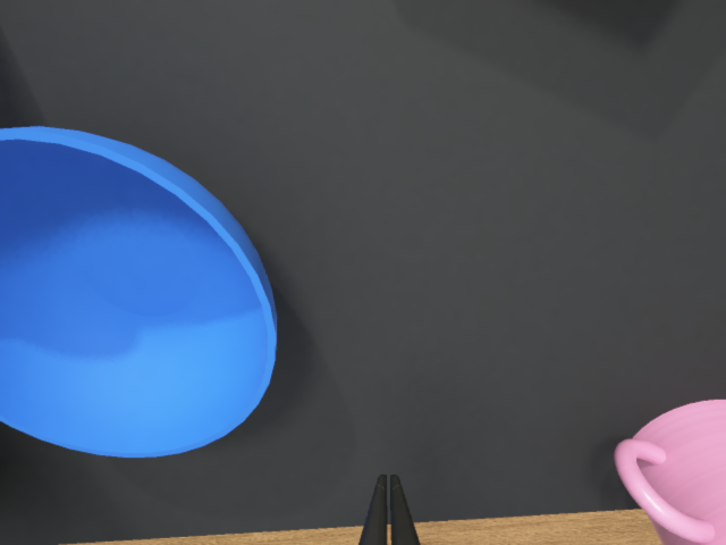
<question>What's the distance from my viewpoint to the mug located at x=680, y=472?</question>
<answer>24.1 centimeters</answer>
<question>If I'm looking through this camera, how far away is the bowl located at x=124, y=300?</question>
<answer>23.4 centimeters</answer>
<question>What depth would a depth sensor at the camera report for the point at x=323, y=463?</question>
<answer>29.6 centimeters</answer>
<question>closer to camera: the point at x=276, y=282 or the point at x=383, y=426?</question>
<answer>the point at x=276, y=282</answer>
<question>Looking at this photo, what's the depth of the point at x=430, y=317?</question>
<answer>23.8 centimeters</answer>
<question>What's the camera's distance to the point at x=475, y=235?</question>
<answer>21.5 centimeters</answer>
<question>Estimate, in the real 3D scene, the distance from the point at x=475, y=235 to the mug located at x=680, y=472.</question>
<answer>16.6 centimeters</answer>
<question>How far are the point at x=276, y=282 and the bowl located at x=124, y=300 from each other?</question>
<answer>7.7 centimeters</answer>
